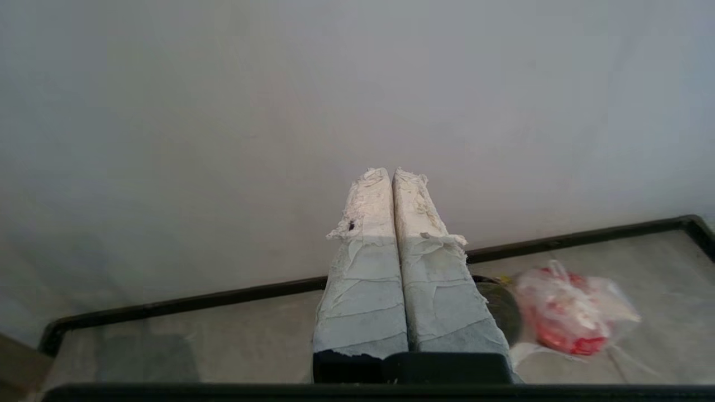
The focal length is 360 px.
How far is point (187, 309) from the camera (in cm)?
87.8
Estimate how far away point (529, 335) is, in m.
0.705
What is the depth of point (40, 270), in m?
0.711
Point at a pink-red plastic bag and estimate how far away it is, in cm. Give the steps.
Position in the image: (579, 313)
Opposite edges: (535, 329), (610, 280)
Apparent span = sqrt((610 - 535)**2 + (329 - 280)**2) = 90 px
Physical span ~ 18.9 cm
Distance from the camera = focal length * physical span / apparent span = 360 * 18.9 / 90 = 75.6 cm
